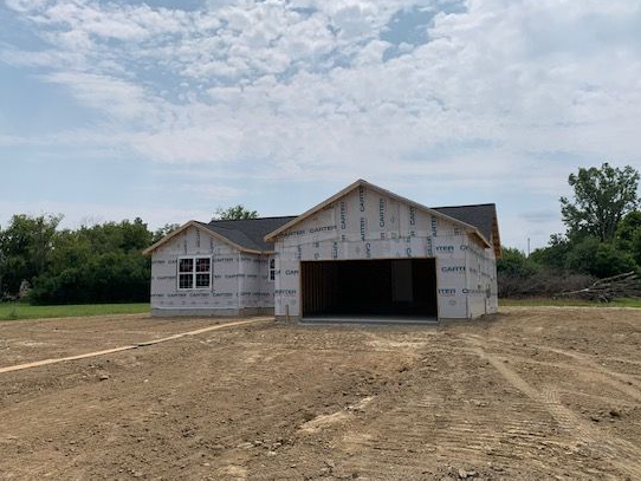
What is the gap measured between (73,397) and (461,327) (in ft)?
39.1

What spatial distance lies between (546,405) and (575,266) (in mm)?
41357

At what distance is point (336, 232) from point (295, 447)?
1424 cm

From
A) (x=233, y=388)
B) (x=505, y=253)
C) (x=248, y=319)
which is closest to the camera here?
(x=233, y=388)

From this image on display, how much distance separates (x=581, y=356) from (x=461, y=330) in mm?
5332

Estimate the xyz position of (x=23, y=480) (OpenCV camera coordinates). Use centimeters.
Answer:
(-261, 211, 462)

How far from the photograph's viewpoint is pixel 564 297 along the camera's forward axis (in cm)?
3577

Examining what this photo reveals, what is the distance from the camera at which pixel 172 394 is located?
7758 mm

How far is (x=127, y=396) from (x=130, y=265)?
4180cm

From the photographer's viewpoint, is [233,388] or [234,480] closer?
[234,480]

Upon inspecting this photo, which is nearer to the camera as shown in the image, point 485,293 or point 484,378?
point 484,378

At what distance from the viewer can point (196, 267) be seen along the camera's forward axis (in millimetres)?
24987

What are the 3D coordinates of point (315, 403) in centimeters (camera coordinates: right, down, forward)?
(-7, 216, 710)

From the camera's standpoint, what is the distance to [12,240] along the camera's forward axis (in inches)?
2575

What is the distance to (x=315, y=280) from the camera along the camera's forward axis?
78.7 feet

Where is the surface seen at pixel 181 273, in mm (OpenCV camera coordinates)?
(-6591, 1572, 25182)

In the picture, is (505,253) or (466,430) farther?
(505,253)

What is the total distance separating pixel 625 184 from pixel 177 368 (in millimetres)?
68167

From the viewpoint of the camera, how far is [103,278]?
153 feet

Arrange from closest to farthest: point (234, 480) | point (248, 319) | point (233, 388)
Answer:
point (234, 480)
point (233, 388)
point (248, 319)

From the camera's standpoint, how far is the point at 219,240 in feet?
80.1

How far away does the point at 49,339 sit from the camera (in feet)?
49.8

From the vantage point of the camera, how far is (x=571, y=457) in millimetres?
4792
